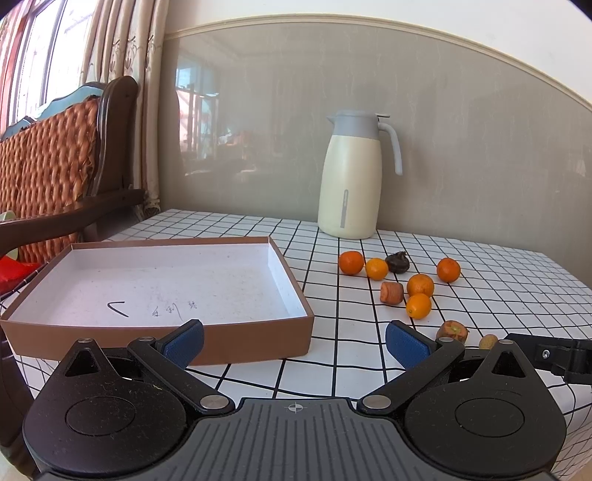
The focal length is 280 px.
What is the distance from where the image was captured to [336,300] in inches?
14.08

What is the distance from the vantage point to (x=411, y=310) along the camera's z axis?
0.31 metres

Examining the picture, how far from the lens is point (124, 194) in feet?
2.02

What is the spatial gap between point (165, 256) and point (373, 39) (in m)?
0.70

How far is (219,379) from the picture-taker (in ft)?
0.72

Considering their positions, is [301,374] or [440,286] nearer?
[301,374]

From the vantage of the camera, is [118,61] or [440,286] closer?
[440,286]

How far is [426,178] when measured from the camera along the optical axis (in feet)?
2.10

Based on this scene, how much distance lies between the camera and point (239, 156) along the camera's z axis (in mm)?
700

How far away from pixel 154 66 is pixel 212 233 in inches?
21.81

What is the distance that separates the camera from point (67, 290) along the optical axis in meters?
0.30

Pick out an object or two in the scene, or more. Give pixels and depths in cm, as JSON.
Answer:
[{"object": "brown box", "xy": [159, 289], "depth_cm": 34.0}]

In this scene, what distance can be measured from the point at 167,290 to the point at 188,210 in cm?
44.8

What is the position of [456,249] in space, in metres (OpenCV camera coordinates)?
(0.382, -0.015, 0.583)

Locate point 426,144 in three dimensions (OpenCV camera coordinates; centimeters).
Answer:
(33.2, -28.5, 61.1)

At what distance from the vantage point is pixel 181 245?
393 mm

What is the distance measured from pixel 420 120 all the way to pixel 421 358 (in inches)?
26.77

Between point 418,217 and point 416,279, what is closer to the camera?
point 416,279
